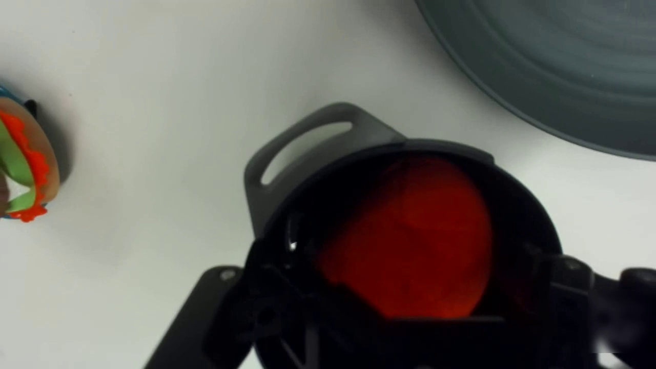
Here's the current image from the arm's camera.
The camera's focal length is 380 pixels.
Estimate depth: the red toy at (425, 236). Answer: About 0.140 m
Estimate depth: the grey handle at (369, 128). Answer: About 0.193 m
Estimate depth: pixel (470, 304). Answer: About 0.149 m
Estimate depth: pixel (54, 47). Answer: About 0.219 m
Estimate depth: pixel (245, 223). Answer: About 0.237 m
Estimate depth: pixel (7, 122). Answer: About 0.204 m
